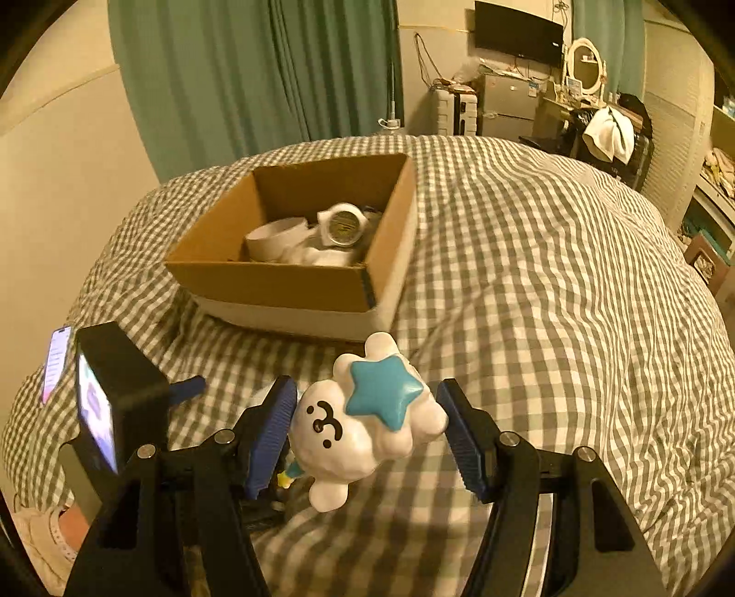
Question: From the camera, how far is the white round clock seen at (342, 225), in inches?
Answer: In camera coordinates, the white round clock seen at (342, 225) has a depth of 10.6 in.

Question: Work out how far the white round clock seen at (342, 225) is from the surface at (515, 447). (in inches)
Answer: Going straight from the white round clock seen at (342, 225) to the surface at (515, 447) covers 9.6 in.

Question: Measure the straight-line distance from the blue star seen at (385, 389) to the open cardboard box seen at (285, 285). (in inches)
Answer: Straight-line distance, the blue star seen at (385, 389) to the open cardboard box seen at (285, 285): 5.2 in.

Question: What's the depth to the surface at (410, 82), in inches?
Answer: The distance from the camera to the surface at (410, 82) is 65.8 in.

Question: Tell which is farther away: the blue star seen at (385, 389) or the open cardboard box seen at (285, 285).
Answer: Ranking the blue star seen at (385, 389) and the open cardboard box seen at (285, 285) by depth, the farther comes out as the open cardboard box.

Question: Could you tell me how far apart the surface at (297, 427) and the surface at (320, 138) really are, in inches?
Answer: As the crow flies, the surface at (297, 427) to the surface at (320, 138) is 100.6 in.

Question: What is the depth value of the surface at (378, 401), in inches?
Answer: The camera sees the surface at (378, 401) at a depth of 3.8 in.

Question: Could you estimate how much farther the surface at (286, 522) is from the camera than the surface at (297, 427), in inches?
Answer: The difference in camera distance, the surface at (286, 522) minus the surface at (297, 427), is 1.6 in.

